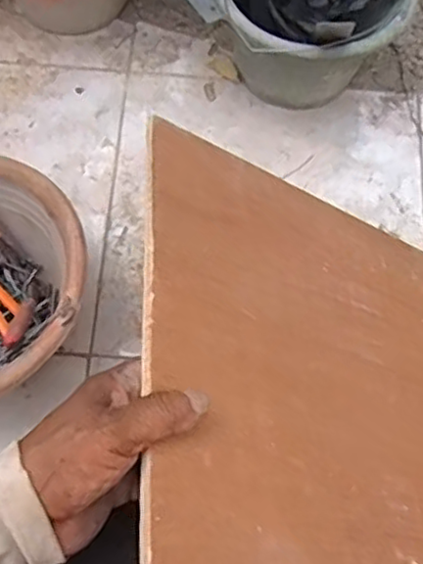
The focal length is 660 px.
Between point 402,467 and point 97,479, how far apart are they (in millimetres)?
259

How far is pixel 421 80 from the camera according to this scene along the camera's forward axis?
36.08 inches

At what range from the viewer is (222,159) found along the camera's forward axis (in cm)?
54.4

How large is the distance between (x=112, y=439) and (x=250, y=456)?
0.340 feet

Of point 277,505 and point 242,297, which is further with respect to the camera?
point 242,297

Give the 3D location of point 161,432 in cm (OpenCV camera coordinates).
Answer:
(-2.8, 8.2, 36.3)

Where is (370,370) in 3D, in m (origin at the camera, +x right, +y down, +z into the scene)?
(0.127, 0.071, 0.532)

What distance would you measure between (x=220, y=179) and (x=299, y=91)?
1.196 ft

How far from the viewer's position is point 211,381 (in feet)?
1.388

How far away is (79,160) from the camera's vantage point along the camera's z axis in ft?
2.783

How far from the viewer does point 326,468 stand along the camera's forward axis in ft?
1.482

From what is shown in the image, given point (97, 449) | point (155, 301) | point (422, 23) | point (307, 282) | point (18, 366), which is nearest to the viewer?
point (97, 449)

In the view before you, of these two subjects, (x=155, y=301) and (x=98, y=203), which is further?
(x=98, y=203)

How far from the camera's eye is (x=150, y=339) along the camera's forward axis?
16.22 inches

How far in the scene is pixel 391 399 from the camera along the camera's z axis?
531 millimetres

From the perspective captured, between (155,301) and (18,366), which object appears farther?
(18,366)

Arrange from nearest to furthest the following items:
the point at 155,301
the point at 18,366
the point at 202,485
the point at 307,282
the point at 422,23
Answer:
1. the point at 202,485
2. the point at 155,301
3. the point at 307,282
4. the point at 18,366
5. the point at 422,23

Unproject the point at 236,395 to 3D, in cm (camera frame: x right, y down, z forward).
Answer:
(1.6, 7.3, 43.0)

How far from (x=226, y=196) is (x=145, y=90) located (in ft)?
1.381

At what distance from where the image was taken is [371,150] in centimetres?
87.0

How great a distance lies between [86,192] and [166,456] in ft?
1.706

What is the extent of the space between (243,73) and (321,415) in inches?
22.22

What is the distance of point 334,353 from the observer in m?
0.513
